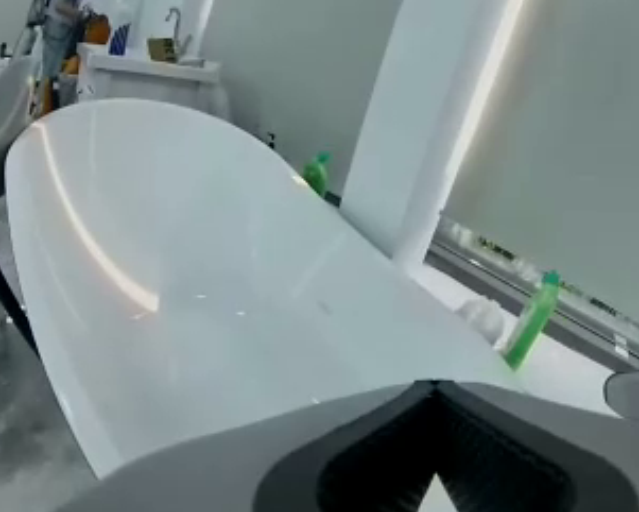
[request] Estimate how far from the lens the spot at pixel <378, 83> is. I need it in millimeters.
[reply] 660 mm.
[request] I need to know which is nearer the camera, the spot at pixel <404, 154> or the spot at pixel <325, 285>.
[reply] The spot at pixel <404, 154>.
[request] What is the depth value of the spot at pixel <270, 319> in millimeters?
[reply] 901 mm.
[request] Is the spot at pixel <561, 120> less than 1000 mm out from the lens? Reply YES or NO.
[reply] YES.
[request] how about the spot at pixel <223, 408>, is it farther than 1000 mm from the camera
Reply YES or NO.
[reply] NO.
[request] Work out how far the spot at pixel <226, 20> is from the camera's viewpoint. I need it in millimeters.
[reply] 1339 mm.
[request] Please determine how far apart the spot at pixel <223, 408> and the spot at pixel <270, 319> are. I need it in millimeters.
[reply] 259 mm.
